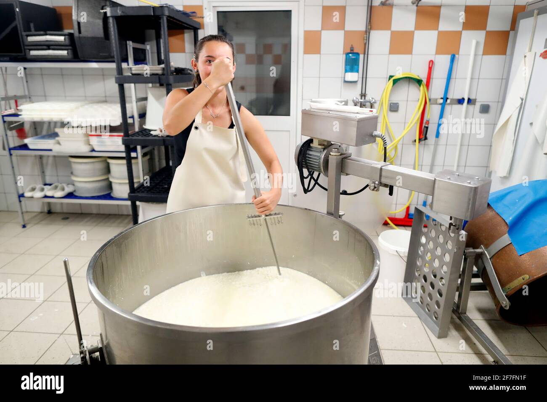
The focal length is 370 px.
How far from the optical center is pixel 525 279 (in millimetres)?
1631

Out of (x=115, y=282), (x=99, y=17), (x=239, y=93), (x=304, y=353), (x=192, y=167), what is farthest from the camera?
(x=239, y=93)

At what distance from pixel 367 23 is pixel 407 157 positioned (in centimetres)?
119

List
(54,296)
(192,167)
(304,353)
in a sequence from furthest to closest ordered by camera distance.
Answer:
(54,296) > (192,167) > (304,353)

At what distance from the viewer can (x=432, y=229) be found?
6.61 feet

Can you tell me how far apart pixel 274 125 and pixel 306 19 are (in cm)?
91

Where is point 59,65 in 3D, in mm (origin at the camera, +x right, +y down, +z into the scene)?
(-1691, -1069, 2904)

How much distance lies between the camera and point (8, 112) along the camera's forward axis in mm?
3104

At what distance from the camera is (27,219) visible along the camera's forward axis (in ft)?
11.6

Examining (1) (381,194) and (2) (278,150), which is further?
(2) (278,150)

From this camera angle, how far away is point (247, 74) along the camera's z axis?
10.7 feet

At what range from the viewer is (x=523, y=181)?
8.70 ft

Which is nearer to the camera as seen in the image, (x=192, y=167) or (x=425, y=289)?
(x=192, y=167)

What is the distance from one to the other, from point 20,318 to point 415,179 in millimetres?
2253

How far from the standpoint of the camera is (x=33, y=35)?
9.18 ft

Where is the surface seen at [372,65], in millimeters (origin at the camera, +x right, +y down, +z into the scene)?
(834, -1142, 3092)

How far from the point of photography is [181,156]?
168cm

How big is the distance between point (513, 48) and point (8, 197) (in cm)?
483

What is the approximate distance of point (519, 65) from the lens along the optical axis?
111 inches

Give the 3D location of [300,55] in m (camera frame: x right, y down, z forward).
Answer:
(0.23, -1.23, 3.12)

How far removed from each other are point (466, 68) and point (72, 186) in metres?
3.62

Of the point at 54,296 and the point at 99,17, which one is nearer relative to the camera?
the point at 54,296

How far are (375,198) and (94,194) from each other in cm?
255
